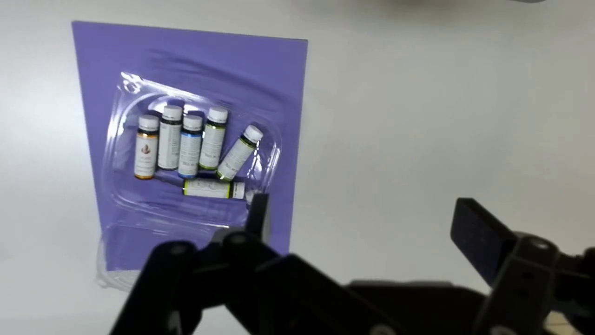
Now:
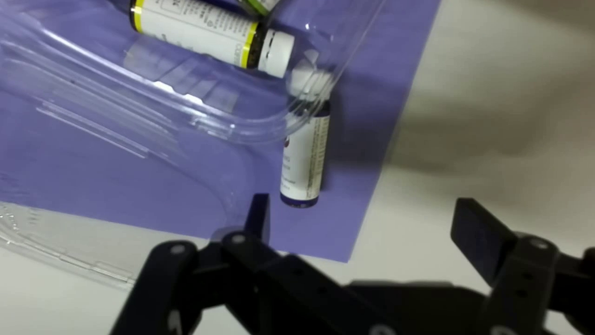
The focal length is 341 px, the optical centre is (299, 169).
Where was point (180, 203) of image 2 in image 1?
hidden
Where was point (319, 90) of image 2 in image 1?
hidden
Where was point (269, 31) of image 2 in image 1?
[235, 183]
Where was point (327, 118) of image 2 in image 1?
hidden
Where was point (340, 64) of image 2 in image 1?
[265, 185]
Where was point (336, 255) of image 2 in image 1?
hidden
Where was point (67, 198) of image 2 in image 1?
hidden
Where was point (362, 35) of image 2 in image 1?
[271, 174]
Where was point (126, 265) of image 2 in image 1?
hidden
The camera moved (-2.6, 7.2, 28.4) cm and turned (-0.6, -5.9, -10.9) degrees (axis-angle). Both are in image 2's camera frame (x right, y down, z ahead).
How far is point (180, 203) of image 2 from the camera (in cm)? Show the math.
Same point in image 1: hidden, so can't triangulate
Depth by eye ≈ 22.7 cm
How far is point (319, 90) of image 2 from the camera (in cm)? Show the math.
Same point in image 1: hidden, so can't triangulate
Depth by eye ≈ 18.7 cm
